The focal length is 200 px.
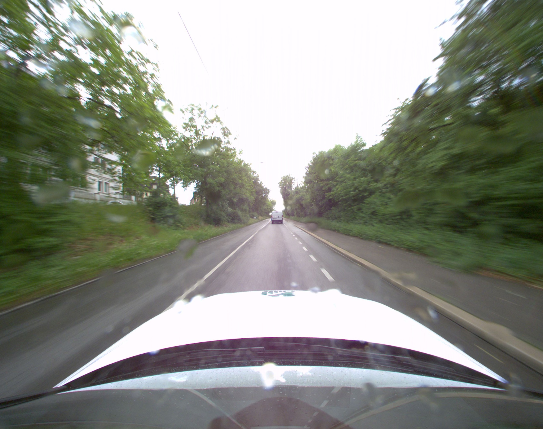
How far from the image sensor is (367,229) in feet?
30.6

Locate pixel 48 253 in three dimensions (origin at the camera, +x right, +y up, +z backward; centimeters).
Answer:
(-692, -122, -621)

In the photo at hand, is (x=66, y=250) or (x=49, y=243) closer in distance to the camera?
(x=49, y=243)

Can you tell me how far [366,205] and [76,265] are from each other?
12.5 meters

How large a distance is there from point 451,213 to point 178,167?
20.0 m

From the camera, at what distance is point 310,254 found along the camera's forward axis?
25.0 feet

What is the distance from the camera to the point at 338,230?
45.7ft

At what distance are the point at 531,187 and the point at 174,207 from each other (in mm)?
17421

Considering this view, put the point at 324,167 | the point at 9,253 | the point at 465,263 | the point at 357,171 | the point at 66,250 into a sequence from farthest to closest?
the point at 324,167, the point at 357,171, the point at 66,250, the point at 9,253, the point at 465,263

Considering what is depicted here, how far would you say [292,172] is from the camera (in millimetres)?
54626

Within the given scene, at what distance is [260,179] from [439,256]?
73577mm

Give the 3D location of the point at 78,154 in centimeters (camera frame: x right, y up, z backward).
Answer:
(-625, 186, -646)

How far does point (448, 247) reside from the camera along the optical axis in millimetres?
5129

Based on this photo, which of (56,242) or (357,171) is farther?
(357,171)

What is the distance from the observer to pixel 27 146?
5064 millimetres

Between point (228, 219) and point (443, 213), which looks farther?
point (228, 219)

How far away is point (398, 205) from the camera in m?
8.48

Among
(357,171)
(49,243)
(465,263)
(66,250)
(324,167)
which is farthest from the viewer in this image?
(324,167)

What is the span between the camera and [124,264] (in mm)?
7101

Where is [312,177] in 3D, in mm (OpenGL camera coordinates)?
(3545, 3399, -19357)

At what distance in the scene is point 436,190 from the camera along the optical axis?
242 inches

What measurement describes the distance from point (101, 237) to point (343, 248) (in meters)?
10.8

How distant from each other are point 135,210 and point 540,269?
17.3m
